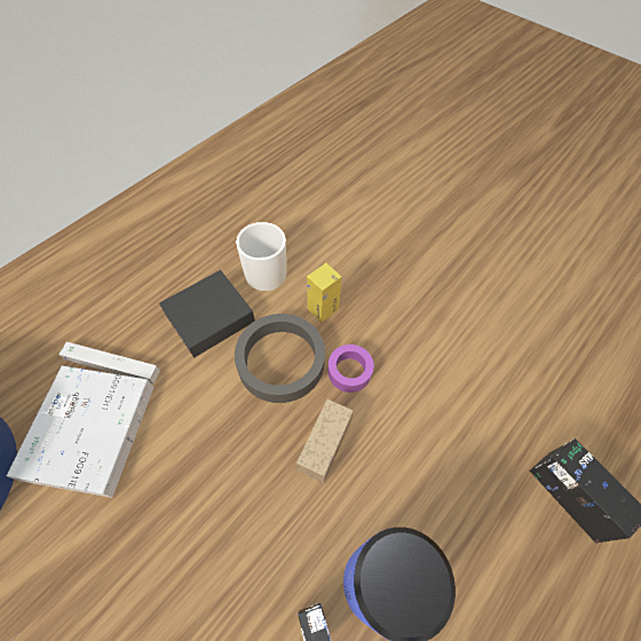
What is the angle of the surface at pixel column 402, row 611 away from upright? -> About 90 degrees.
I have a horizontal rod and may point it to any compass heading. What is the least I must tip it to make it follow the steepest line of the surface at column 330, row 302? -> About 90 degrees.
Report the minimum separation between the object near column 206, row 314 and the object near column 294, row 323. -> About 1.2 centimeters.
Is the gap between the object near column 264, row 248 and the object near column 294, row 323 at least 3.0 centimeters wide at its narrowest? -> Yes.
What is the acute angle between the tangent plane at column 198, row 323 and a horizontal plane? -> About 0 degrees.
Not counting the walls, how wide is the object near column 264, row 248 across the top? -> About 5.1 centimeters.
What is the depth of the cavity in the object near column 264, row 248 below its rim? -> About 5.8 centimeters.
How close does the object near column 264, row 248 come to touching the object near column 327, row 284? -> About 4.7 centimeters.
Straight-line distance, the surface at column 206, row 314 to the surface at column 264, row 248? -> About 11.5 centimeters.
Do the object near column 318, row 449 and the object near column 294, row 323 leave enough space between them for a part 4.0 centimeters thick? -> No.
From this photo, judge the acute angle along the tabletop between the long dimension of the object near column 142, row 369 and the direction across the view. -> About 15 degrees.
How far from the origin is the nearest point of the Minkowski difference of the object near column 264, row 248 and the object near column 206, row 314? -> About 2.1 centimeters.
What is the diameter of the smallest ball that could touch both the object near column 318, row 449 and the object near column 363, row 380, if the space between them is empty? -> About 2.7 centimeters.
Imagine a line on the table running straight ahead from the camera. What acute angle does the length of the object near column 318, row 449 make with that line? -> About 23 degrees.
